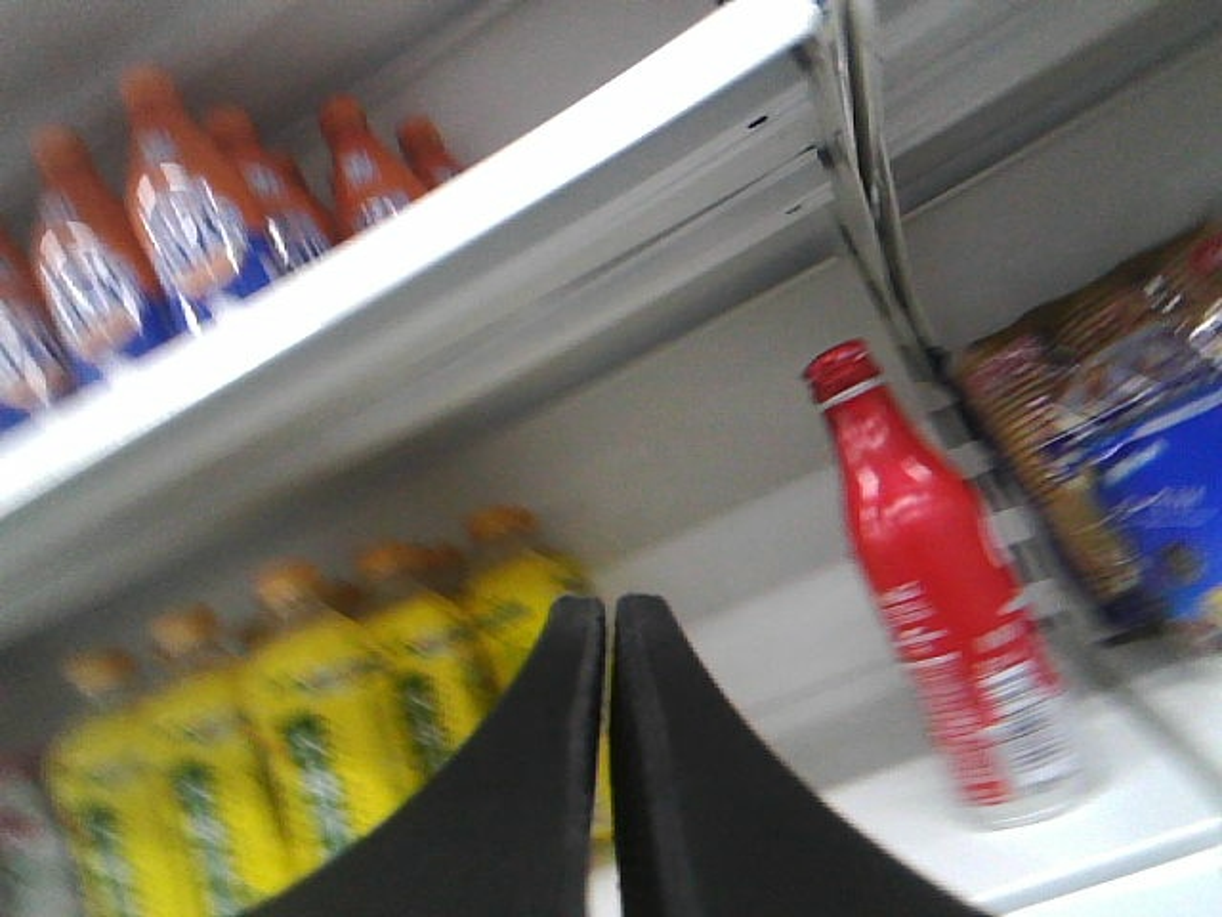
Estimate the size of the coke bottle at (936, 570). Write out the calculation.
True span ~ 18.0 cm
Edge pixels: (838, 347), (1033, 789)
Apparent span = sqrt((1033 - 838)**2 + (789 - 347)**2) = 483 px
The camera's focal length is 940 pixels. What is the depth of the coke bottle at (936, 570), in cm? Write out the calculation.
Distance from the camera = focal length * true span / apparent span = 940 * 18.0 / 483 = 35.0 cm
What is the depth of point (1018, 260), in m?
0.631
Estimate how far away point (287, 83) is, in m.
0.702
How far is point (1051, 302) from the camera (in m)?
0.566
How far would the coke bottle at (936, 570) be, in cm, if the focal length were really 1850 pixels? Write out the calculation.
Distance from the camera = focal length * true span / apparent span = 1850 * 18.0 / 483 = 68.9 cm
